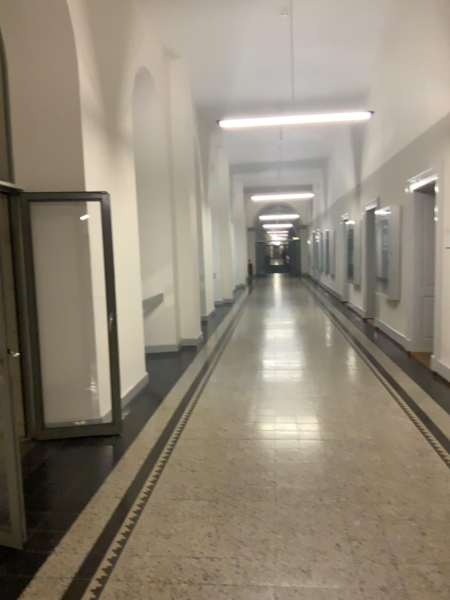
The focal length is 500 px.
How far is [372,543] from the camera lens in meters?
2.62

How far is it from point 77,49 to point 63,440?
3378mm

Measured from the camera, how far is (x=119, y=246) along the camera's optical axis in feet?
16.4

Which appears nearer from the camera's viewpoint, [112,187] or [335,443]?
[335,443]

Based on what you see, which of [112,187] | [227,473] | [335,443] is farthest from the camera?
[112,187]

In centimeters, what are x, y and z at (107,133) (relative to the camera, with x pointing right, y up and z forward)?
(-111, 152, 475)

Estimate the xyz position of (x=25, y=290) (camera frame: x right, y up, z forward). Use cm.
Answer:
(-168, 2, 422)

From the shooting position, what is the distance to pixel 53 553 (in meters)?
2.64

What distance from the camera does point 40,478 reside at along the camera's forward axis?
11.5 ft

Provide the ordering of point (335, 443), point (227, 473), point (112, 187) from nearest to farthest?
point (227, 473) < point (335, 443) < point (112, 187)

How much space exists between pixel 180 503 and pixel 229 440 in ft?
3.44

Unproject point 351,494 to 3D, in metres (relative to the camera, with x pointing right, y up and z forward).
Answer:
(0.81, -1.27, 3.14)

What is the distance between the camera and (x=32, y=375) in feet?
14.3

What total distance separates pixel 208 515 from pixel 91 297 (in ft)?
7.22

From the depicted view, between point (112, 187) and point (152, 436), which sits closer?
point (152, 436)

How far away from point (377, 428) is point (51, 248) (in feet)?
10.5

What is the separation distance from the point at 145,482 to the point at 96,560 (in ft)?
2.75

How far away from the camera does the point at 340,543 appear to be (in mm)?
2635

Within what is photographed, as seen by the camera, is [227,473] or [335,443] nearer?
[227,473]

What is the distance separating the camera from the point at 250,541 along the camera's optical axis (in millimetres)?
2688

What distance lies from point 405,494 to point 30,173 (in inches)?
149

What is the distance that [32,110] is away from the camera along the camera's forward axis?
420 centimetres

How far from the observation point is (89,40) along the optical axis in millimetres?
4469
